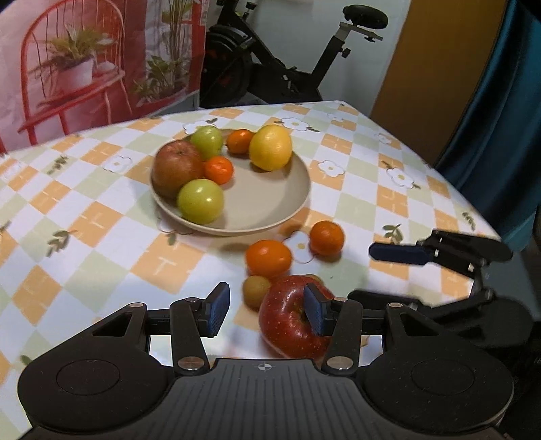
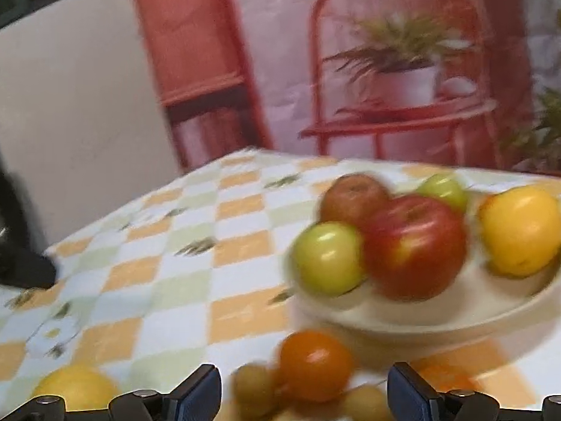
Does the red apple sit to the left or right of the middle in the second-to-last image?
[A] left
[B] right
[A]
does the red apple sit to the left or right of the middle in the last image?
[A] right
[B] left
[A]
